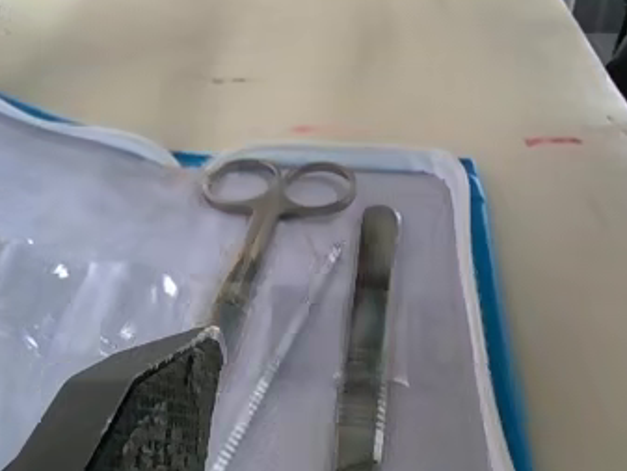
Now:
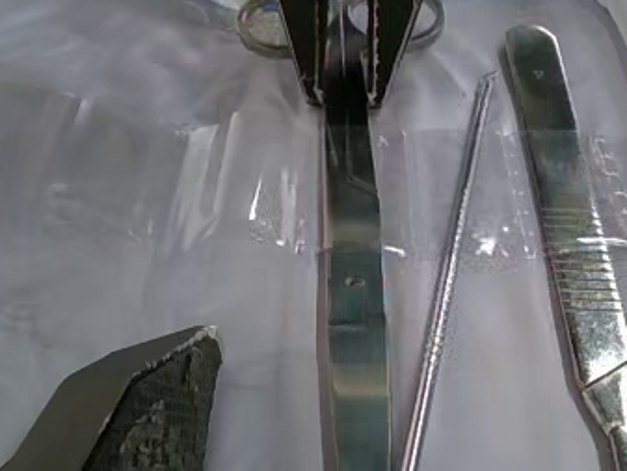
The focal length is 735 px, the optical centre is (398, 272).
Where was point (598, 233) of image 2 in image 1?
[381, 370]
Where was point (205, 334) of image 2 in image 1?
on the gripper
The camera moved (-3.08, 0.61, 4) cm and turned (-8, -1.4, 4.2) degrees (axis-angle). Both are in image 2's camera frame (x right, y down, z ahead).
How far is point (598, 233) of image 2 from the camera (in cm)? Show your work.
Same point in image 1: (381, 370)
Lens distortion: small
With the camera's turn undone = (381, 370) rotated by (8, 1.4, -4.2) degrees = (402, 267)
Disparity in x = 402 - 598 = -196 px
Pixels from centre = 402 - 398 = 4 px
Depth = (focal length · move right - pixels from centre · move ahead) / disparity = (735 · (-3.08) - 4 · 4) / (-196) = (-2263.8 - 16) / (-196) = -2279.8 / (-196) = 11.6 cm
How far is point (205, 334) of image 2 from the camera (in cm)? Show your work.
Same point in image 1: it moves with the camera, so can't triangulate
Estimated depth ≈ 9.5 cm
